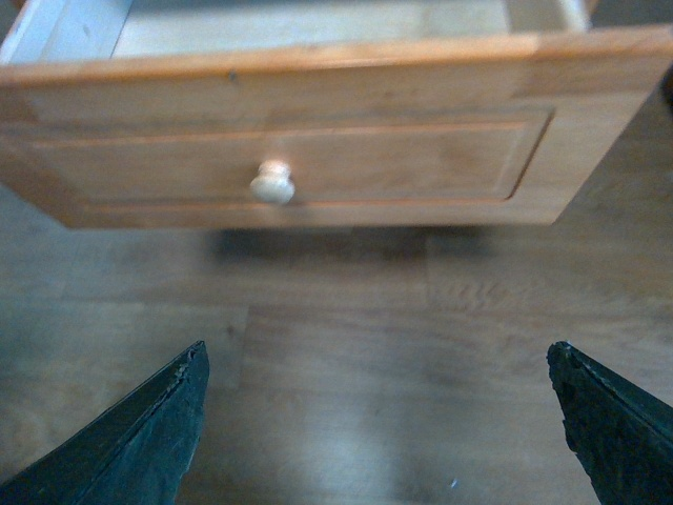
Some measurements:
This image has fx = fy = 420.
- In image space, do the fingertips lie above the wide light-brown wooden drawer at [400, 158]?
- No.
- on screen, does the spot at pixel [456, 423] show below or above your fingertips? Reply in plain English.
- The spot at pixel [456, 423] appears below the fingertips in the photo.
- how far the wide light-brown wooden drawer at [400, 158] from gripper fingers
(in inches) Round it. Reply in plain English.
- 6 inches, roughly.
